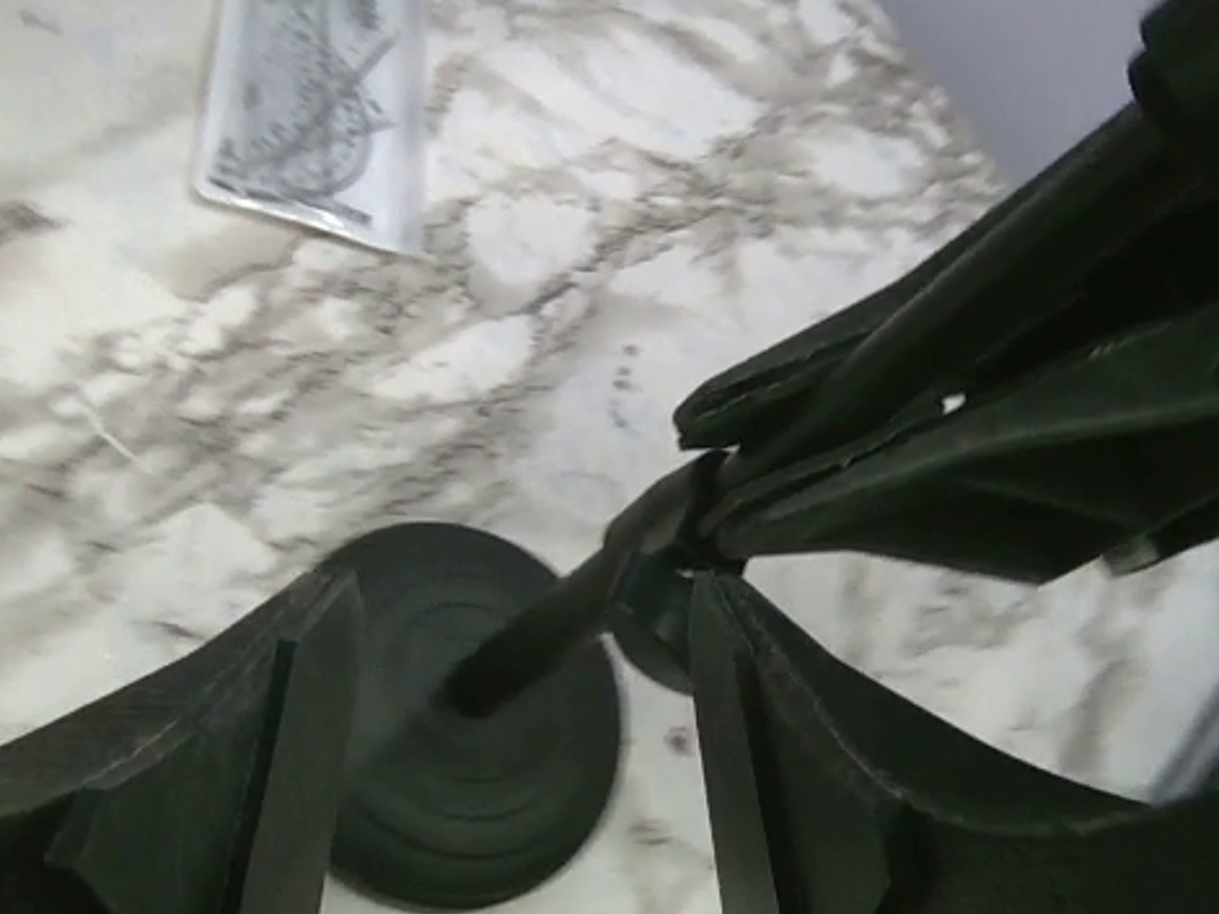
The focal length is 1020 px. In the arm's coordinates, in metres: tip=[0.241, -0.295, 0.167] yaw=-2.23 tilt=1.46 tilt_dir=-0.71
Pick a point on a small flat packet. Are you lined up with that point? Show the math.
Small flat packet: pixel (317, 71)
Spot straight below the gripper: (287, 825)
Gap right in the image ≈ -0.035 m (as if seen from straight overhead; perspective puts the point's pixel right of the landing spot)
Gap up in the image ≈ 0.272 m
Image right, in the arm's axes = (cos(yaw), sin(yaw)) = (cos(-2.23), sin(-2.23)) = (-0.612, -0.790)
Image up, in the arm's axes = (-sin(yaw), cos(yaw)) = (0.790, -0.612)
Move = gap right * image right + gap up * image up = -0.035 * (-0.612, -0.790) + 0.272 * (0.790, -0.612) = (0.236, -0.139) m
Target = tip + move = (0.241, -0.295) + (0.236, -0.139) = (0.477, -0.434) m
Length of the move = sqrt(0.236^2 + (-0.139)^2) = 0.274 m
Lined up (within 0.02 m)? 0.274 >= 0.02, so no
